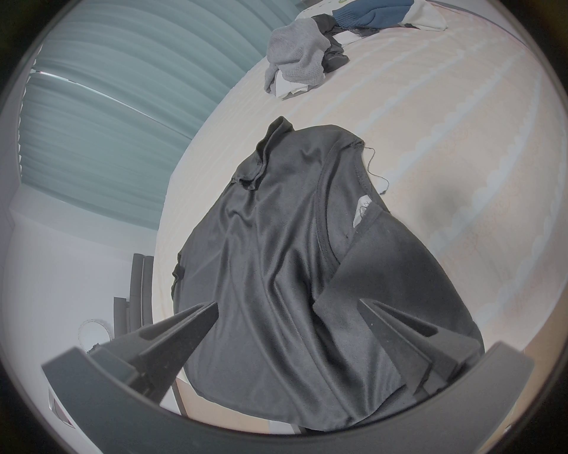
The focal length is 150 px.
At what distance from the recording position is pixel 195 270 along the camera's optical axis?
1.054 ft

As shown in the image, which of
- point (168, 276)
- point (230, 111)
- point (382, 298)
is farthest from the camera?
point (230, 111)

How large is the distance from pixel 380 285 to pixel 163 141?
182.8 centimetres

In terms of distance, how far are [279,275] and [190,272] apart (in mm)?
286

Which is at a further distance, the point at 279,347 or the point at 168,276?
the point at 168,276

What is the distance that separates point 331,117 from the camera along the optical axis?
0.634ft

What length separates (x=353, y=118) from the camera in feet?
0.56

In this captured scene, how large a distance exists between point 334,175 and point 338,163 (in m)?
0.01

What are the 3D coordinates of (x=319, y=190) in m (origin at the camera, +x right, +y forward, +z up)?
(0.040, 0.163, 0.040)

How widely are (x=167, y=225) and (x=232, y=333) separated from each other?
72.7 centimetres

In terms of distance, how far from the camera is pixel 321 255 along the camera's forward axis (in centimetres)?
15.1

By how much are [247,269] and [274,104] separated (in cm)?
37.0

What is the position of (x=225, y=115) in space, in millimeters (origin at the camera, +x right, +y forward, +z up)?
(-254, 559, 492)

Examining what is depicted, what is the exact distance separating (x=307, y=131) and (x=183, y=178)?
2.580 ft

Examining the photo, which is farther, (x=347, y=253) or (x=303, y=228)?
(x=303, y=228)

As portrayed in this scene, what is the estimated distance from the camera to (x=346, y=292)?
0.12m

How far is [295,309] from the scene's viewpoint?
14.0 centimetres

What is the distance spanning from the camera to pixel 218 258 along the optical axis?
26.2cm

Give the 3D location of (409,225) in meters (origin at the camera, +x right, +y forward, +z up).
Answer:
(0.112, 0.112, 0.002)

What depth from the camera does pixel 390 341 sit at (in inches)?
2.09

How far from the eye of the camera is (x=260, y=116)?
332 millimetres

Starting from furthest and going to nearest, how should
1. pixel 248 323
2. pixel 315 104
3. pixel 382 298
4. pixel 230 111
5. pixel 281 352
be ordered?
pixel 230 111 → pixel 315 104 → pixel 248 323 → pixel 281 352 → pixel 382 298

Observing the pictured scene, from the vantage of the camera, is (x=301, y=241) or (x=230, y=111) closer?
(x=301, y=241)
